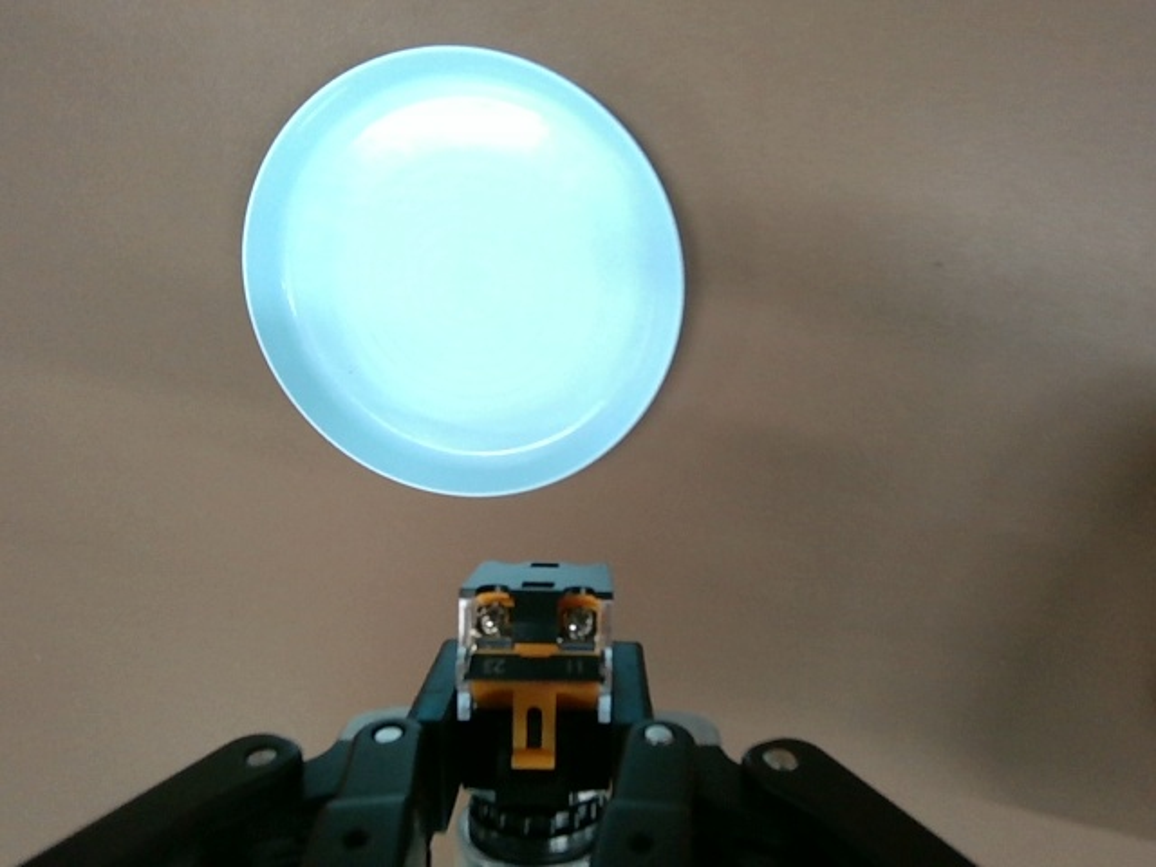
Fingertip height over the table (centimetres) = 18.0
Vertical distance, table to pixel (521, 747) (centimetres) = 21.1
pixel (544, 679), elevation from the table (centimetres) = 20.7
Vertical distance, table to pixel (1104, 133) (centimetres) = 0.0
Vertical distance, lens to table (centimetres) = 31.0
